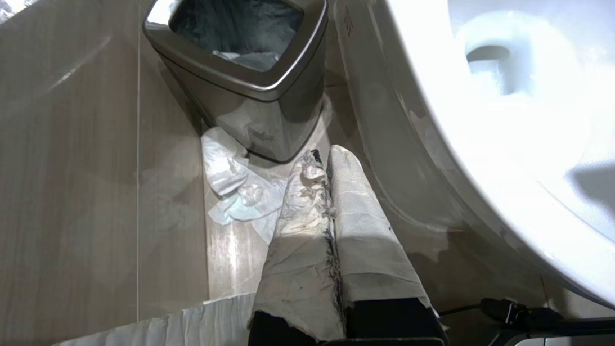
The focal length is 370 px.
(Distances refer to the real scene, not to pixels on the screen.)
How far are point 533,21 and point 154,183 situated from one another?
1.845ft

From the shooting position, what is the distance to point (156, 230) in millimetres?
487

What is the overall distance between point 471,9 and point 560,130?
0.626 ft

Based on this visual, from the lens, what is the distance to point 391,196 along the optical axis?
742 millimetres

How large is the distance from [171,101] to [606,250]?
0.591 metres

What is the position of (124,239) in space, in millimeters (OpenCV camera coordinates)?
(-206, 75, 401)

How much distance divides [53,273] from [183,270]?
29.4 cm

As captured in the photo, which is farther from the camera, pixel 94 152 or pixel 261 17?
pixel 261 17

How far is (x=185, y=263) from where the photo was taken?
22.81 inches

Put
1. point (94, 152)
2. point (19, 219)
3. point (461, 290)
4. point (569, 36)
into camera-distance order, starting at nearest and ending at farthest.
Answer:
point (19, 219), point (94, 152), point (569, 36), point (461, 290)

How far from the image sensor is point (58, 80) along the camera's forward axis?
31.6 cm

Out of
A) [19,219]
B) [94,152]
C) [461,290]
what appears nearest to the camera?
[19,219]

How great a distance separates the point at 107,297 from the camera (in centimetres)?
35.3

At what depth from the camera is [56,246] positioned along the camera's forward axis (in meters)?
0.288

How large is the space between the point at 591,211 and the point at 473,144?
214 millimetres

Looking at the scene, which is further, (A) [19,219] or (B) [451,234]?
(B) [451,234]

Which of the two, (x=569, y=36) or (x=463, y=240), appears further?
(x=463, y=240)

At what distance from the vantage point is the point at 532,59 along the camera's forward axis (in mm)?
524

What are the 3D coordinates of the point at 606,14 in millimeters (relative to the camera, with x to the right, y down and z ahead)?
(364, -193, 465)

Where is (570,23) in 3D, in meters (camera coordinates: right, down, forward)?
(0.339, -0.192, 0.489)

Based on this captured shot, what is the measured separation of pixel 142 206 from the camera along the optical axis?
455 mm

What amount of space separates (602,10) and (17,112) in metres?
0.629

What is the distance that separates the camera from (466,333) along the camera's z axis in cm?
57.0
